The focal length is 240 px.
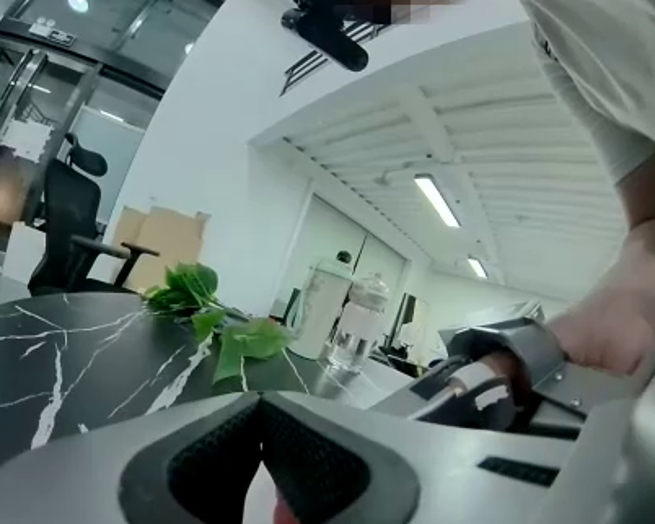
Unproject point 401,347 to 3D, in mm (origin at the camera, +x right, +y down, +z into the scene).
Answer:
(1730, 1901, 5538)

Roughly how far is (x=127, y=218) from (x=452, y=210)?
3870mm

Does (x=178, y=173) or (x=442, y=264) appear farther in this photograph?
(x=442, y=264)

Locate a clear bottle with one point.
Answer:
[352, 332]

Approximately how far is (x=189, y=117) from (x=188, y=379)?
126.33 inches

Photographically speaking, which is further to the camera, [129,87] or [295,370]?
[129,87]

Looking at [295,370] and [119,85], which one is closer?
[295,370]

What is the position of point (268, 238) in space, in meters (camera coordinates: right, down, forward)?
(-0.832, -0.344, 3.437)

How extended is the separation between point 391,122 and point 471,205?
1572 millimetres

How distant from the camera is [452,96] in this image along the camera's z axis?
6.189 feet

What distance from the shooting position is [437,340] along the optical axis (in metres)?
6.136

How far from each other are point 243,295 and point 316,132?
238.7 cm

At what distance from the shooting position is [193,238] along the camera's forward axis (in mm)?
2605

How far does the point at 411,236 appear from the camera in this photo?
569.9 cm

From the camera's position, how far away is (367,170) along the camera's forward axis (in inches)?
139.66

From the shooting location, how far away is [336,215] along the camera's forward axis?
176.88 inches

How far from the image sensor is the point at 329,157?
347.1 centimetres

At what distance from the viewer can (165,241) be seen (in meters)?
2.365
